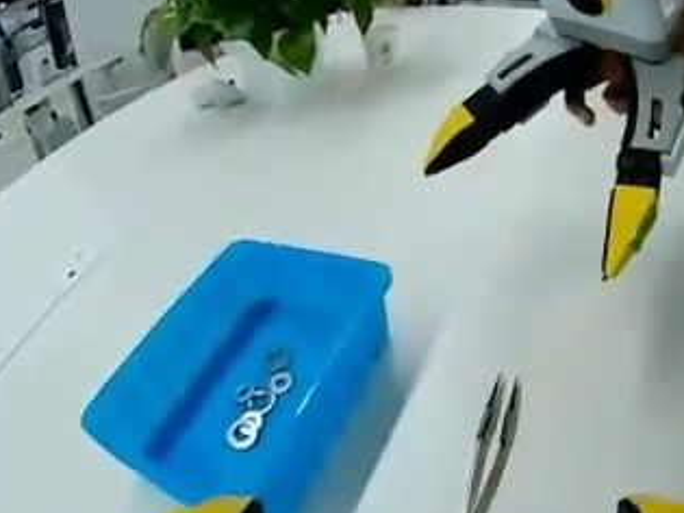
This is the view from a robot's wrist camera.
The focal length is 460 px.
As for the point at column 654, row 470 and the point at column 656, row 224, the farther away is the point at column 656, row 224.
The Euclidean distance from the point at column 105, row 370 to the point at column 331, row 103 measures 0.522 m.
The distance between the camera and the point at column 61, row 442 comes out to 0.266 m.
